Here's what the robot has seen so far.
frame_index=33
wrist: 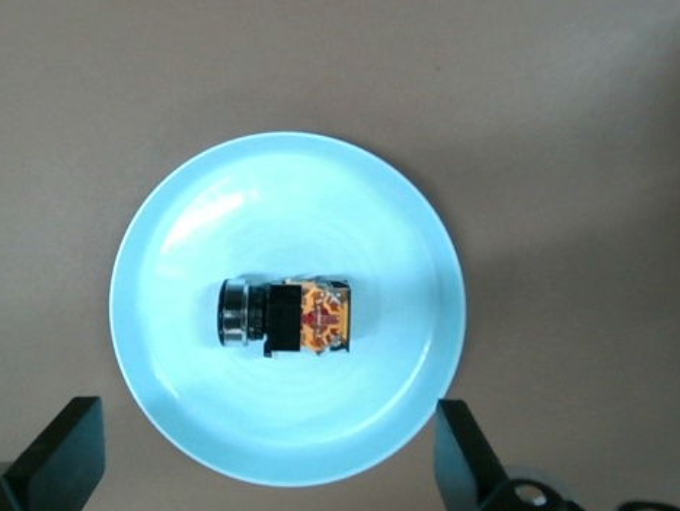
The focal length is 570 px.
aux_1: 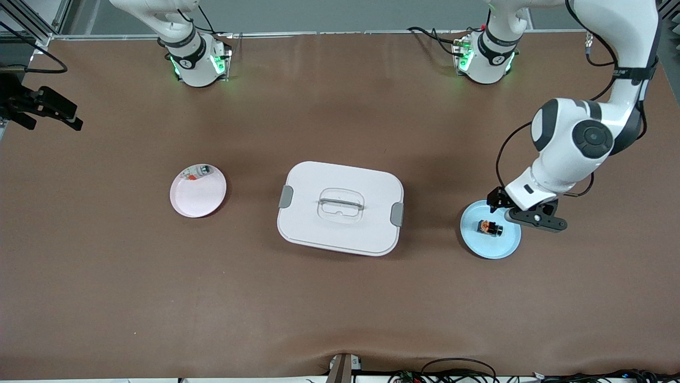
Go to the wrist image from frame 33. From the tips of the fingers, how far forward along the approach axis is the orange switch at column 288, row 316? 11.5 centimeters
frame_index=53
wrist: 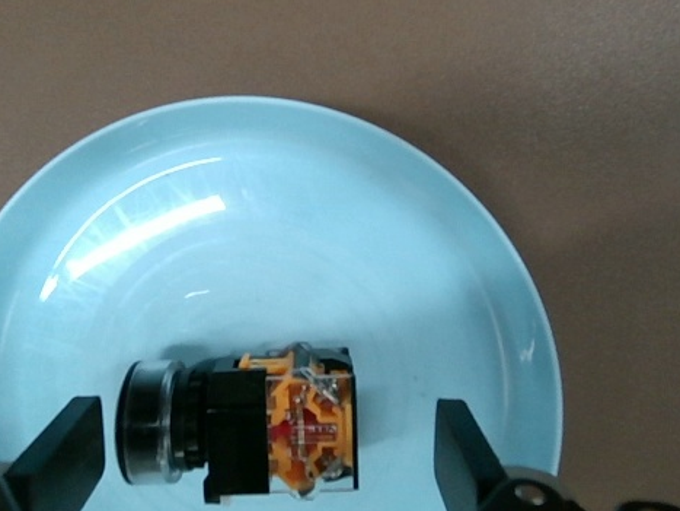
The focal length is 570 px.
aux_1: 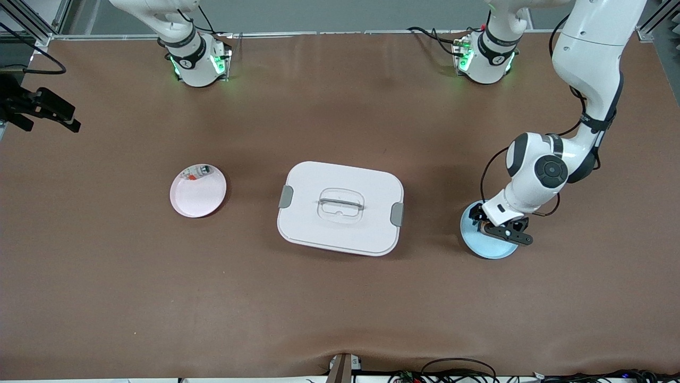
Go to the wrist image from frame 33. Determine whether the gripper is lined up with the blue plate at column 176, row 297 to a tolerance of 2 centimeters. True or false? false
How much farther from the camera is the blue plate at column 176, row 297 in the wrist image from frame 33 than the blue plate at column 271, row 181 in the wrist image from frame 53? 13.4 centimeters
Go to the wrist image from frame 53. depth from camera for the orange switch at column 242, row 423 15.3 centimeters
